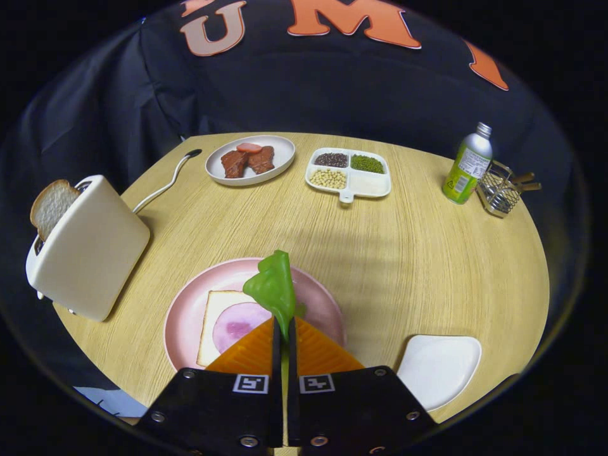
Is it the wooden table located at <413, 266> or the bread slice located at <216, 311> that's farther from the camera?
The wooden table.
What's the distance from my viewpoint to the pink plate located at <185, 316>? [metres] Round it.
About 0.20 metres.
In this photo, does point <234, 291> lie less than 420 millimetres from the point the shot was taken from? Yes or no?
Yes.
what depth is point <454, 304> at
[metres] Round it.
About 0.21 metres.
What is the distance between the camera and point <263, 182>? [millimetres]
About 391 millimetres.
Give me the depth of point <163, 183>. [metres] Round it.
About 0.44 metres.
